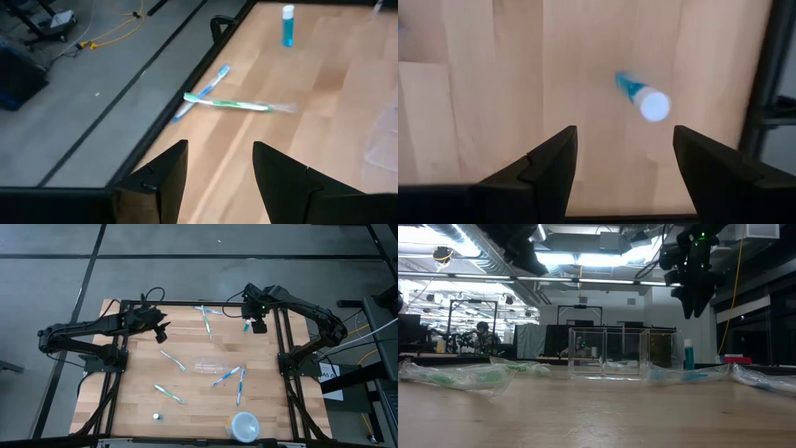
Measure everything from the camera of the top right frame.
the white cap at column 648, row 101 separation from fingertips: 5.8 cm
